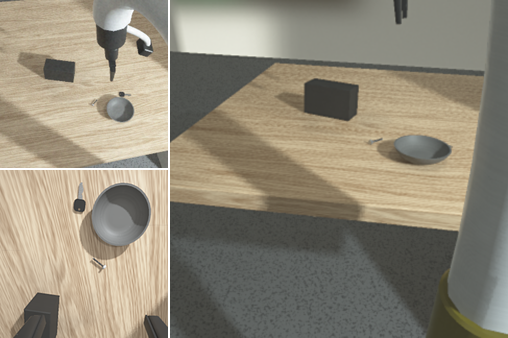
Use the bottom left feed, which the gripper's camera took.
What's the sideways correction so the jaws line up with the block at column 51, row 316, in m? left: 0.08 m
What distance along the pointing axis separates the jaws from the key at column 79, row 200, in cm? about 22 cm
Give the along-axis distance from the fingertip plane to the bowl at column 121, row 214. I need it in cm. about 21 cm
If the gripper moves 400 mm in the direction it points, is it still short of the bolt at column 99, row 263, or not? no
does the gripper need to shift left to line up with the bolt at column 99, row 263 no
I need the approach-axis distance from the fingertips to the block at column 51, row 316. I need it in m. about 0.14 m
